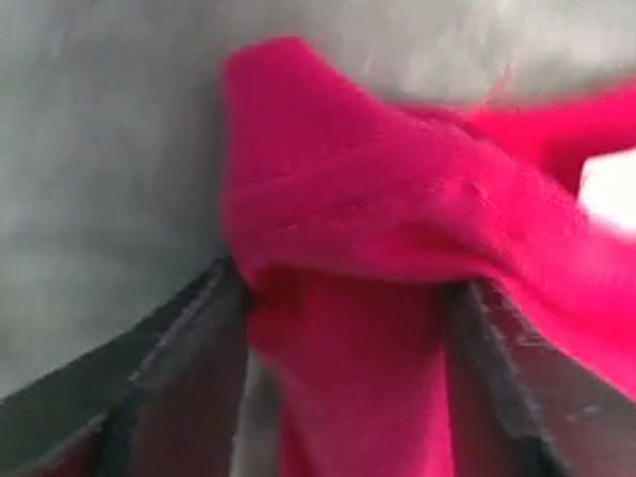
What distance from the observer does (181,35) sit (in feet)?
0.45

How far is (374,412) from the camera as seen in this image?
154 mm

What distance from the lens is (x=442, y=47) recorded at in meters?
0.15

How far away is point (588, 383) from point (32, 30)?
3.33 inches

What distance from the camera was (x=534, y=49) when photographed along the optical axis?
0.16 meters

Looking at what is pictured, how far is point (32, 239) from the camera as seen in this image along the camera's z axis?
14.1 centimetres

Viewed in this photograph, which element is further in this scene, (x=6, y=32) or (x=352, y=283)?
(x=352, y=283)

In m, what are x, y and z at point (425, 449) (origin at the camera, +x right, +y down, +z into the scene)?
(0.017, 0.034, 0.155)

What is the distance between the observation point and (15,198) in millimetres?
137

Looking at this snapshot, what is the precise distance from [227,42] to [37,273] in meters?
0.04

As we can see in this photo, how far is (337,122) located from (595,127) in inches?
1.91

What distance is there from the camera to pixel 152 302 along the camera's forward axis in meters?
0.15

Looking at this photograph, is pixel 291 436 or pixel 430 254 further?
pixel 291 436

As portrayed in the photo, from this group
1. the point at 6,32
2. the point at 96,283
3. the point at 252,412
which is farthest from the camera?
the point at 252,412

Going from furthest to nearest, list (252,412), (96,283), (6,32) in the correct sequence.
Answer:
(252,412), (96,283), (6,32)

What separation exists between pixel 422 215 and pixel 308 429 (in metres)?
0.04

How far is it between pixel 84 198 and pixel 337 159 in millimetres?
37

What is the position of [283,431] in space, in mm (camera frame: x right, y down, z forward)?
(-5, 32, 163)

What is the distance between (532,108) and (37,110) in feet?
0.26

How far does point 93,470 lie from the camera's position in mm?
77

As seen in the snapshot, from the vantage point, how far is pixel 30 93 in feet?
0.43

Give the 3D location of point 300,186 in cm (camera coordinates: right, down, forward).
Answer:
(-0.2, -0.8, 13.9)
